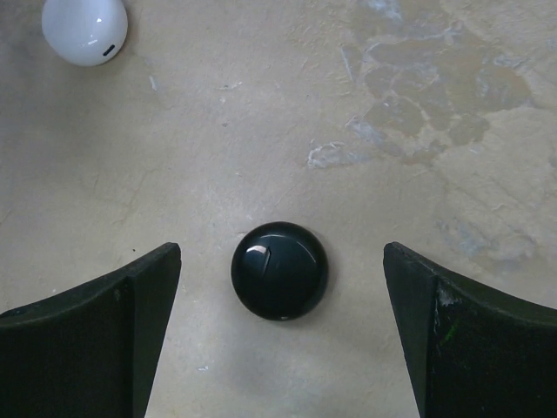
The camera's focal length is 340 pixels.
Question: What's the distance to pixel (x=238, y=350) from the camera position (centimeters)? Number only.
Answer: 18.4

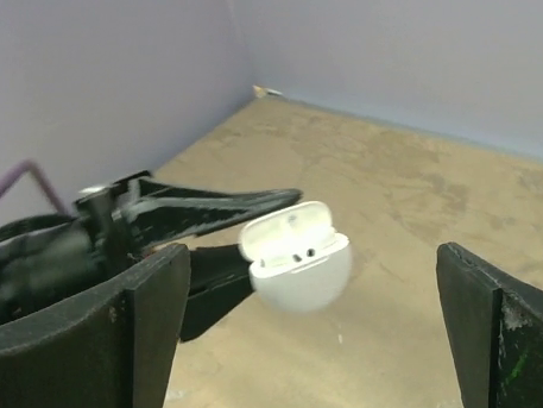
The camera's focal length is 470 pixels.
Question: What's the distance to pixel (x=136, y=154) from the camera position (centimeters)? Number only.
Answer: 76.0

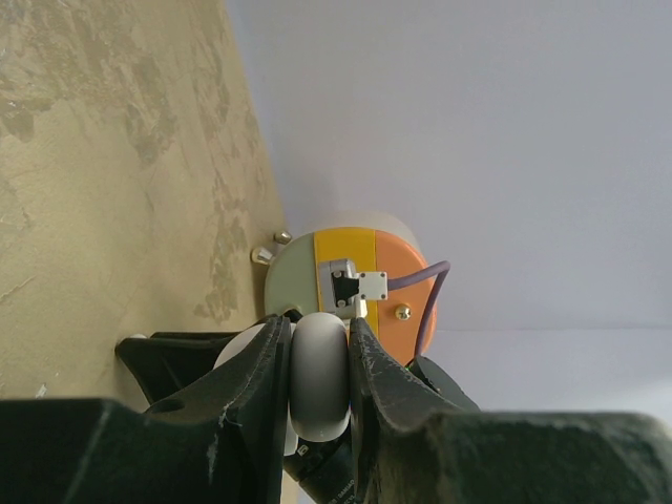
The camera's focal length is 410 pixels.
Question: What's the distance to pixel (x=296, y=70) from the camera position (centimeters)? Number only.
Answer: 59.5

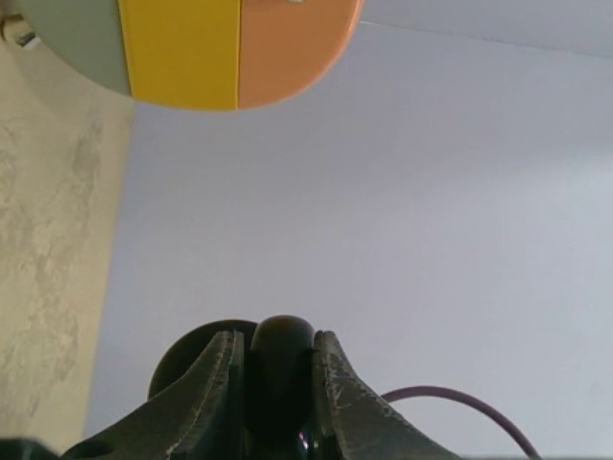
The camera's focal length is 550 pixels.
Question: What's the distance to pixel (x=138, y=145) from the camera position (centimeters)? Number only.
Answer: 78.2

